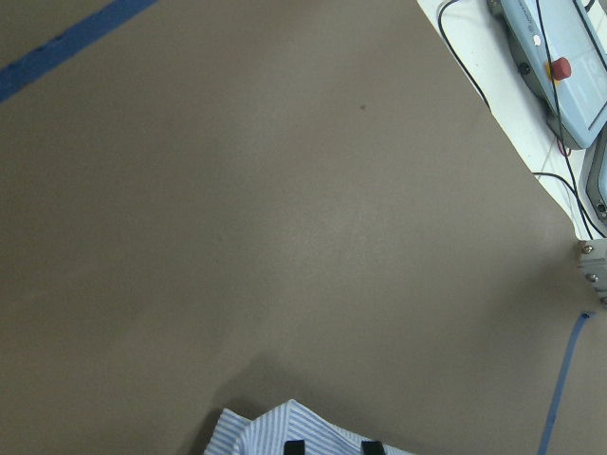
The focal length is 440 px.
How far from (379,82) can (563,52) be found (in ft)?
1.67

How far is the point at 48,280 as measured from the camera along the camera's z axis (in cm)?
17.2

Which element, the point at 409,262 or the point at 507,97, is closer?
the point at 409,262

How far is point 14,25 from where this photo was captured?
180 millimetres

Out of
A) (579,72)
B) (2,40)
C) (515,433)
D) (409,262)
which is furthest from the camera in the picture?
(579,72)

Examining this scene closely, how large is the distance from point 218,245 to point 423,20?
24.8 cm

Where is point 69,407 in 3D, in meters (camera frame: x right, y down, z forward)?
(-0.090, 0.068, 0.168)

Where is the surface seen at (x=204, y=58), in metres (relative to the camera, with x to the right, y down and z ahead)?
(-0.051, -0.088, 0.227)

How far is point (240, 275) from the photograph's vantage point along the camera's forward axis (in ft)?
0.71

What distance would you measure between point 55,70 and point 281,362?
16.8 centimetres

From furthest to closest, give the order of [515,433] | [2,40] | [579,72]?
1. [579,72]
2. [515,433]
3. [2,40]

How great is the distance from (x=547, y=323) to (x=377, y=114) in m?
0.23

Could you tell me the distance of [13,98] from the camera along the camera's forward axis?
6.91 inches

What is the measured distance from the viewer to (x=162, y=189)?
20.4cm

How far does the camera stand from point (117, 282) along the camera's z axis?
186mm

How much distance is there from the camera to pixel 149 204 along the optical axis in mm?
199

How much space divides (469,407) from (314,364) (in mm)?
129

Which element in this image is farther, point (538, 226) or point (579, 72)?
point (579, 72)

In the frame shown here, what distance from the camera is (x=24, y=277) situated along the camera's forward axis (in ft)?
0.55

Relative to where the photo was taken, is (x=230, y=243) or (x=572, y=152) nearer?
(x=230, y=243)

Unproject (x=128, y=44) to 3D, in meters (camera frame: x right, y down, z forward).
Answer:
(-0.082, -0.087, 0.206)

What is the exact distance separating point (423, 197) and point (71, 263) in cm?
22.0

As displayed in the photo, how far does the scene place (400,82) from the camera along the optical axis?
311 mm
